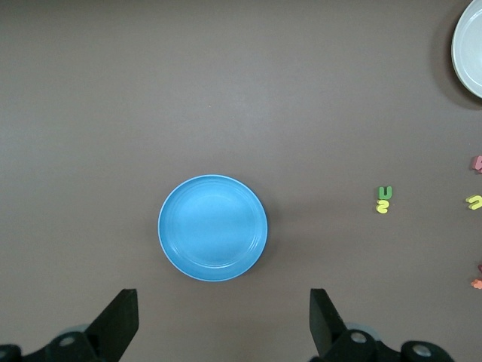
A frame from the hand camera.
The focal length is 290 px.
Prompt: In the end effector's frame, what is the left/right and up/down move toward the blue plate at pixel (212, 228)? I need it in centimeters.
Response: 4.9 centimeters to the left, 5.4 centimeters down

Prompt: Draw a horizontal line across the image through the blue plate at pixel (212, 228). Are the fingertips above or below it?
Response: below

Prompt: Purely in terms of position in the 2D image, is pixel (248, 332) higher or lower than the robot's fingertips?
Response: lower

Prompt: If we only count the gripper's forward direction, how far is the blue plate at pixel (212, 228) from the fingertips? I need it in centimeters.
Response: 37.8 centimeters

